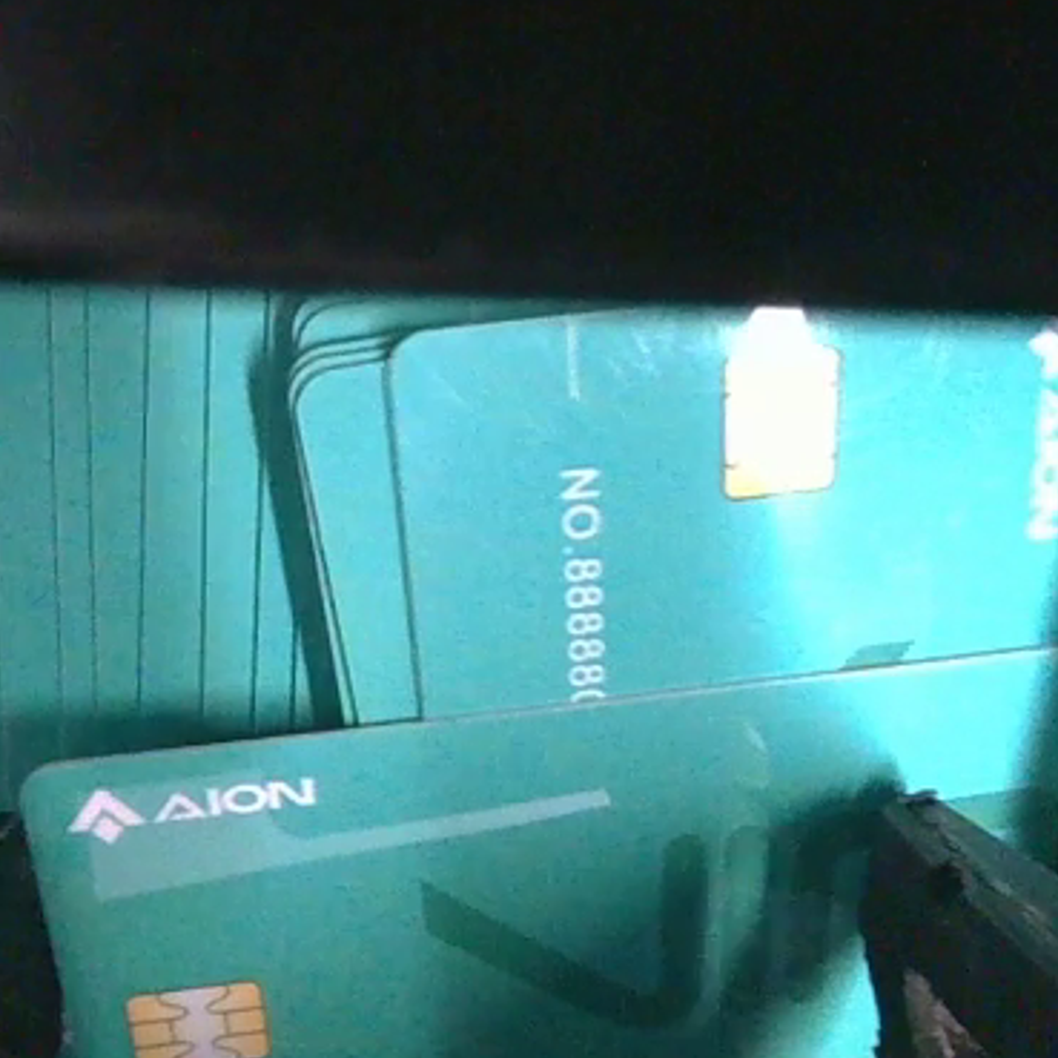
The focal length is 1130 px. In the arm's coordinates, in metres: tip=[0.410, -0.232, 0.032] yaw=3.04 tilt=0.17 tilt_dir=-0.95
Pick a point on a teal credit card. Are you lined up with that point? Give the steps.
Teal credit card: pixel (566, 924)
Spot straight below the gripper: (460, 874)
Gap right in the image ≈ 0.008 m
Gap up in the image ≈ -0.004 m
Image right, in the arm's axes = (cos(yaw), sin(yaw)) = (cos(3.04), sin(3.04)) = (-0.995, 0.101)
Image up, in the arm's axes = (-sin(yaw), cos(yaw)) = (-0.101, -0.995)
Move = gap right × image right + gap up × image up = 0.008 × (-0.995, 0.101) + (-0.004) × (-0.101, -0.995) = (-0.008, 0.005) m
Target = tip + move = (0.410, -0.232) + (-0.008, 0.005) = (0.402, -0.227) m
Length of the move = √((-0.008)² + 0.005²) = 0.009 m
Lined up (within 0.02 m)? 0.009 < 0.02, so yes
